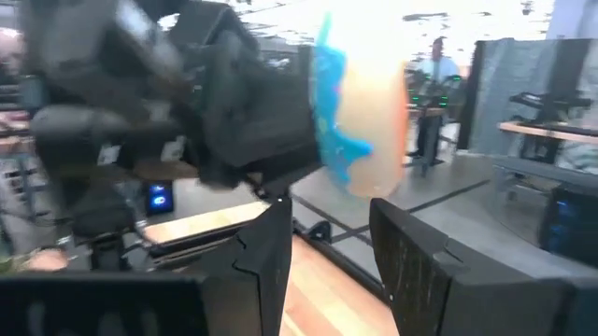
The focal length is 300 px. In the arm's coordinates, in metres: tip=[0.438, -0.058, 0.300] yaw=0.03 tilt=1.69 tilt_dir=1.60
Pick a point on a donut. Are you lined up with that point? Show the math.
Donut: at (360, 111)
Going straight down, the gripper lands at: (329, 219)
Gap right in the picture: about 0.007 m
Gap up in the picture: about -0.008 m (as if seen from straight overhead; perspective puts the point's pixel above the landing spot)
Picture right, in the arm's axes = (cos(yaw), sin(yaw)) = (cos(0.03), sin(0.03)) = (1.000, 0.030)
Picture up, in the arm's axes = (-sin(yaw), cos(yaw)) = (-0.030, 1.000)
Move = gap right * picture right + gap up * picture up = 0.007 * (1.000, 0.030) + (-0.008) * (-0.030, 1.000) = (0.007, -0.008) m
Target = tip + move = (0.438, -0.058) + (0.007, -0.008) = (0.445, -0.066) m
Length of the move = sqrt(0.007^2 + (-0.008)^2) = 0.011 m
Lined up (within 0.02 m)? 0.011 < 0.02, so yes
